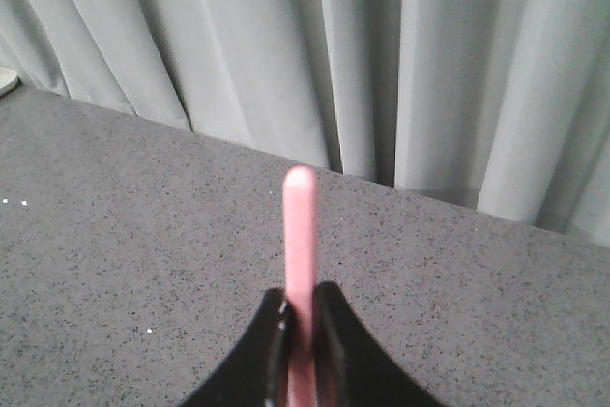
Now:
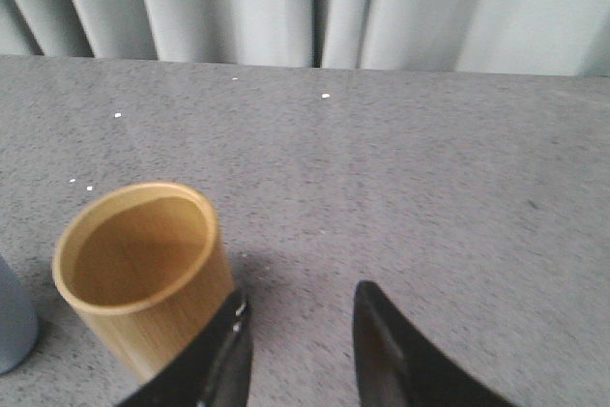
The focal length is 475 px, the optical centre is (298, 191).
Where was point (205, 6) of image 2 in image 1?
[571, 163]
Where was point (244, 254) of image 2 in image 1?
out of view
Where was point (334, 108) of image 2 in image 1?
out of view
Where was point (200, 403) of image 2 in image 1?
on the gripper
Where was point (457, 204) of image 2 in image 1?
out of view
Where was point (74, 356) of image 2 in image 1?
out of view
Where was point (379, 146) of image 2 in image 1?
out of view
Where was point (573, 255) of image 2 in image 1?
out of view
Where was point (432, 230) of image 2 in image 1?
out of view
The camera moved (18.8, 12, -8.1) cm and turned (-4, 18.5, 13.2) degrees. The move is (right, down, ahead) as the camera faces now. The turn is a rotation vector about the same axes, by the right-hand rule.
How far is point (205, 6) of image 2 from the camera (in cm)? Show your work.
Same point in image 1: (571, 163)
Lens distortion: small
With the camera's turn undone = (571, 163) rotated by (4, -18.5, -13.2) degrees = (381, 96)
Shift in x = 381 - 205 = 176 px
Pixels from centre = 381 - 298 = 83 px
Depth = (focal length * move right - pixels from centre * move ahead) / shift = (475 * 18.8 - 83 * (-8.1)) / 176 = (8930 - (-672.3)) / 176 = 9602.3 / 176 = 54.6 cm
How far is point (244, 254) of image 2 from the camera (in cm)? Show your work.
Same point in image 1: out of view, so can't triangulate
Depth by eye ~ 38.6 cm
